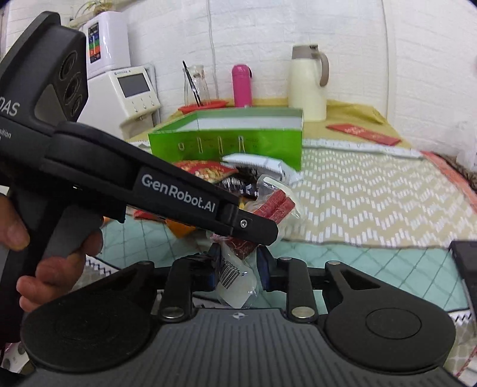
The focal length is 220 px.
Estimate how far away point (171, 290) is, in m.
0.069
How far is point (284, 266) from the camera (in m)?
0.098
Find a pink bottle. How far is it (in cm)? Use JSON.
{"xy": [241, 86], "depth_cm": 71.9}
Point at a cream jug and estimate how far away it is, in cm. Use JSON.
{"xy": [307, 86], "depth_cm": 62.4}
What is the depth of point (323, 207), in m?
0.255
